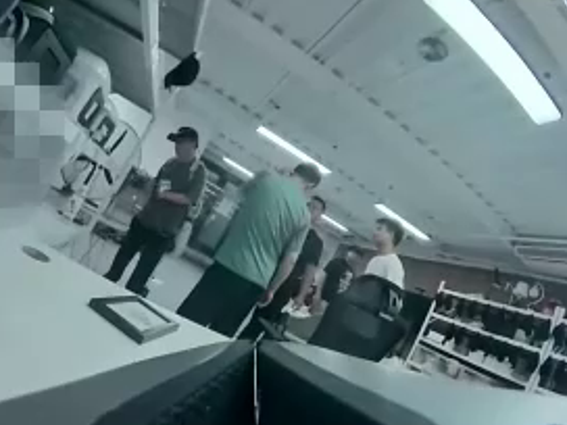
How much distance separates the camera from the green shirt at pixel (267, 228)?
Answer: 178.5 cm.
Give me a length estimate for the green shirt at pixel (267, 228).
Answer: 64.3 cm.
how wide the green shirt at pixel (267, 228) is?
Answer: 42.9 cm.
